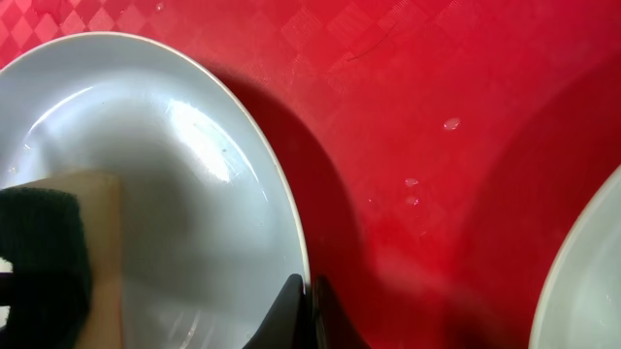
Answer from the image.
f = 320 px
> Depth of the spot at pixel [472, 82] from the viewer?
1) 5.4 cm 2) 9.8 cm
2
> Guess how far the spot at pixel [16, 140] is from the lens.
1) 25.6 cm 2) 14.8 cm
2
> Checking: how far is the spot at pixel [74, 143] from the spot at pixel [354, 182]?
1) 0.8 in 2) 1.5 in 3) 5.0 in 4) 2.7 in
3
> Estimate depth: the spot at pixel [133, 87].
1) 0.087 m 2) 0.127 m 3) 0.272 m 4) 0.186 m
2
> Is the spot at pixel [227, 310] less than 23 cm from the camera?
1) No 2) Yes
2
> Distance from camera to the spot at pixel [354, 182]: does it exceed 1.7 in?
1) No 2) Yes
2
